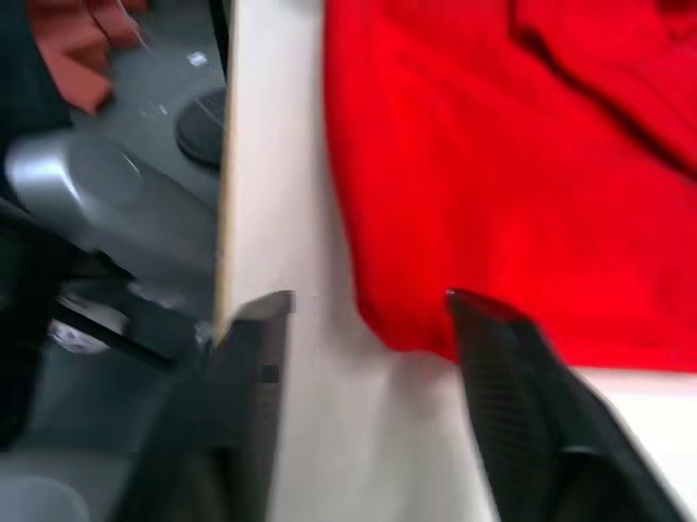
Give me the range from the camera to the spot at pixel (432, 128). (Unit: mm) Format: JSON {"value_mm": 165}
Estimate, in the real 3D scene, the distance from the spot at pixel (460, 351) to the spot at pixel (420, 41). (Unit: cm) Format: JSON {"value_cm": 14.9}
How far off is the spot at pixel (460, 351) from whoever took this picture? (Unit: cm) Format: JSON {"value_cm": 9.3}
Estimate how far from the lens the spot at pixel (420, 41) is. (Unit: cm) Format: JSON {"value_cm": 18.7}
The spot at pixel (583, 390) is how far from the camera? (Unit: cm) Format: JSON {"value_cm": 6.4}
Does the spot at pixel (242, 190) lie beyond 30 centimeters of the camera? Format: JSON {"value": false}
